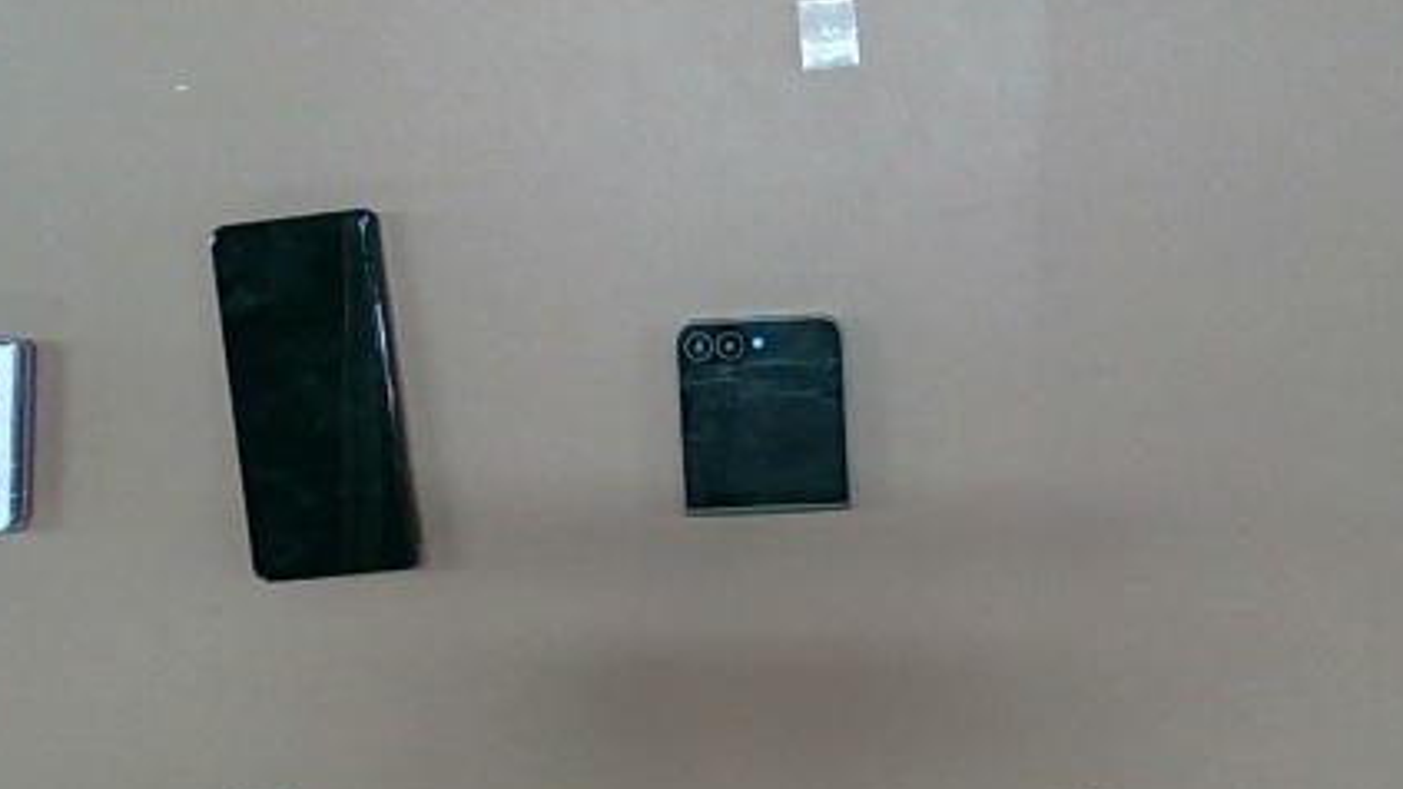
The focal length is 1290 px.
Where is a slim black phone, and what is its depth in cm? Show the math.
Location: (300, 283)
Opposite edges: (293, 220), (339, 575)
Size in pixels = √((339 − 293)² + (575 − 220)²) = 358 px
True size ≈ 15.6 cm
Distance from the camera = focal length × true size / size in pixels = 1290 × 15.6 / 358 = 56.2 cm
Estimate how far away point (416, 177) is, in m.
0.55
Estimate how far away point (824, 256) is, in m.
0.55
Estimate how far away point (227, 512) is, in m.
0.57
